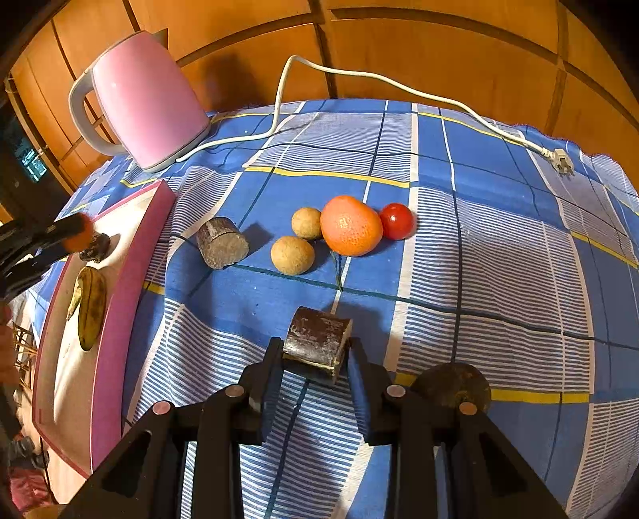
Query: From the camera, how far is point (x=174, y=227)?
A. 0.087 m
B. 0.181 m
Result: B. 0.181 m
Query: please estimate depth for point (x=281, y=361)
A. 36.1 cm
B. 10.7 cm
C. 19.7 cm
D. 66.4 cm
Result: B. 10.7 cm
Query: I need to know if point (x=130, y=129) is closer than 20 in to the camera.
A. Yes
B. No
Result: A. Yes
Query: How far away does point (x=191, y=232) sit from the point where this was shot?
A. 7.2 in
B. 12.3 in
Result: A. 7.2 in
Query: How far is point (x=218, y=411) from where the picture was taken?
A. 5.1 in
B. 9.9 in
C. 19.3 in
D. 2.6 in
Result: D. 2.6 in
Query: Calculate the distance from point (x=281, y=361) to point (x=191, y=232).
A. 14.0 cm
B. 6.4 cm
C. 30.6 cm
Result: A. 14.0 cm
